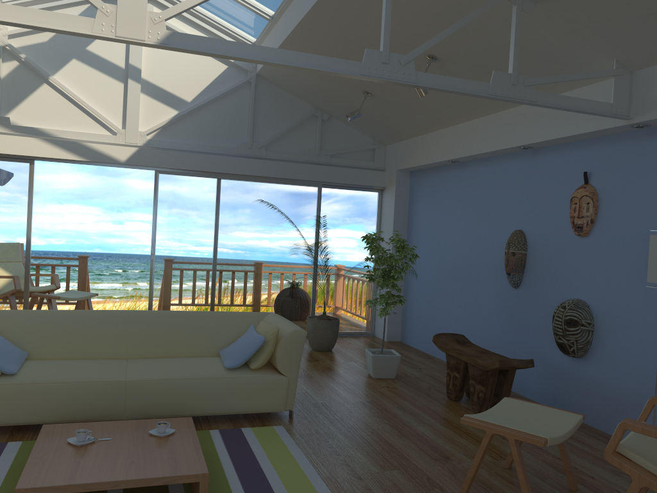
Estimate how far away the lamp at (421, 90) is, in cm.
482.0
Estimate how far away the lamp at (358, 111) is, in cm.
613.7
